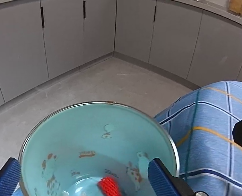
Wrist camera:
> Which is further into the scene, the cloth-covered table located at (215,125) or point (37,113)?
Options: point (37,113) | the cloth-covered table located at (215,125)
point (37,113)
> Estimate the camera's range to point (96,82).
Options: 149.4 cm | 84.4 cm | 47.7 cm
149.4 cm
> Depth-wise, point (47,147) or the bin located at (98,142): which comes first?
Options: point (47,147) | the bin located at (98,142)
point (47,147)
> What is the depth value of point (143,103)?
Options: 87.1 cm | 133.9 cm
133.9 cm
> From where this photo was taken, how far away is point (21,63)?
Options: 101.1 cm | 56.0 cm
101.1 cm
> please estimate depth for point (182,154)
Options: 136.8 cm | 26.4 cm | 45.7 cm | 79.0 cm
26.4 cm
